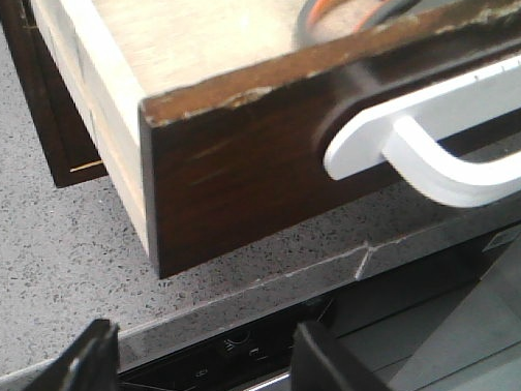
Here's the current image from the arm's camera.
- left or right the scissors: right
